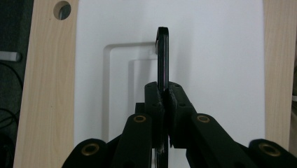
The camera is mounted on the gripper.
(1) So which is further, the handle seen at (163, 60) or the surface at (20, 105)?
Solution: I'd go with the surface at (20, 105).
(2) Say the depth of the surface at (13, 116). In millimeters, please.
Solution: Roughly 1169 mm from the viewpoint.
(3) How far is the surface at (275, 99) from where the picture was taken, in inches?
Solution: It's about 11.5 in away.
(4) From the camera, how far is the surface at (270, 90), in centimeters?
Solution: Close to 29.5 cm.
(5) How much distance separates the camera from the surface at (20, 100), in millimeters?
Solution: Somewhere near 1164 mm.
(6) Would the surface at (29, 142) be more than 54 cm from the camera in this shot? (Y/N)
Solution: N
